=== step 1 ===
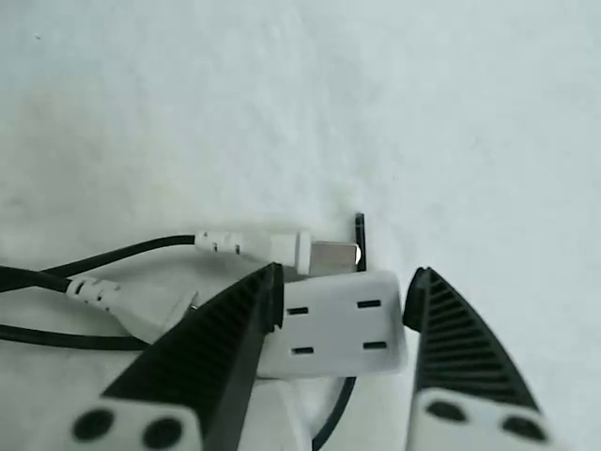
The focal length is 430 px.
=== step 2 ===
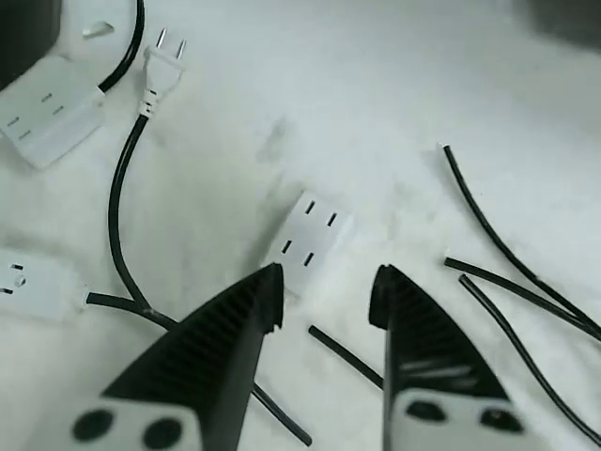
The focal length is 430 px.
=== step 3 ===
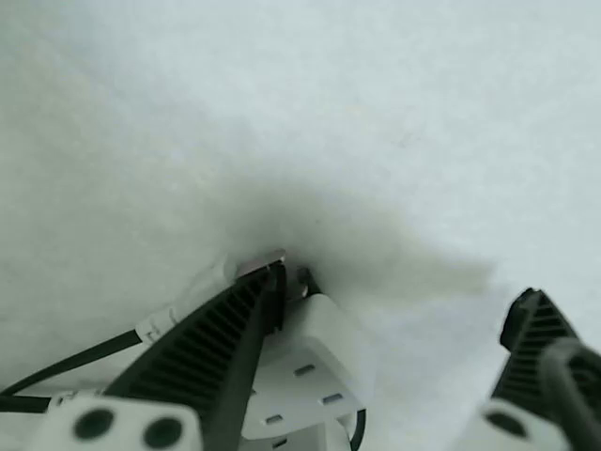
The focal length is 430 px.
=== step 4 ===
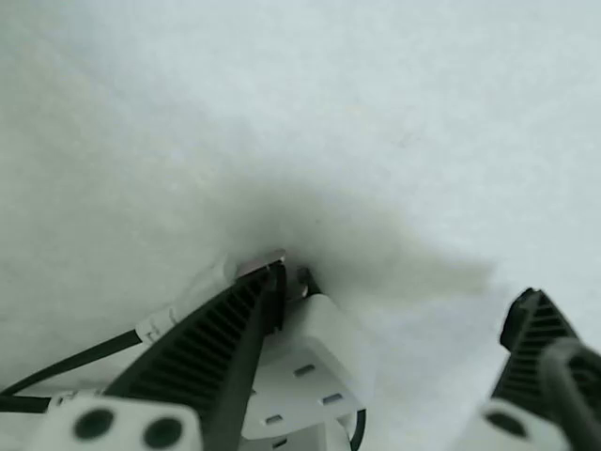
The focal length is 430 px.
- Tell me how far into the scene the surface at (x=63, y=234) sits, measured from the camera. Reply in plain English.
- Roughly 5.7 in from the viewpoint.
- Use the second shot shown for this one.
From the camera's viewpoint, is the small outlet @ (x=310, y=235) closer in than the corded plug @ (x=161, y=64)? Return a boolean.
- true
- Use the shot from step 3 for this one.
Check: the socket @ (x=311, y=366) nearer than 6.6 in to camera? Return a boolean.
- true
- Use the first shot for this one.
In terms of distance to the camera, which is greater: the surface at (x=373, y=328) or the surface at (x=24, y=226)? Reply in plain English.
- The surface at (x=24, y=226), it's more distant.
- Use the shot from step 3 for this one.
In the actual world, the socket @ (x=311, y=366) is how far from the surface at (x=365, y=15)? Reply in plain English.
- Best guess: 3.8 in.
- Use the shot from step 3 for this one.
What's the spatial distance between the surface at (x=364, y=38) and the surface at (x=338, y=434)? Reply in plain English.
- Close to 6.0 in.
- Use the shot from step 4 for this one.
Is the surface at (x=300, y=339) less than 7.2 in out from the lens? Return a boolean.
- true
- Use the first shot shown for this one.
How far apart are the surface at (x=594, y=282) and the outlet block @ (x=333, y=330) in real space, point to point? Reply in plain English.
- I'd say 3.5 in.
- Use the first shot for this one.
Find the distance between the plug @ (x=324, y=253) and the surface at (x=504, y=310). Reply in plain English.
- Close to 2.5 in.
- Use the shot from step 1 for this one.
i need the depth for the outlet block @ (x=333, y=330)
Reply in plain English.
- That's 5.0 in.
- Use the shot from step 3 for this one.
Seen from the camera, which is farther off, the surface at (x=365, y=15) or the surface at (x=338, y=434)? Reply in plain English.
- It's the surface at (x=338, y=434).
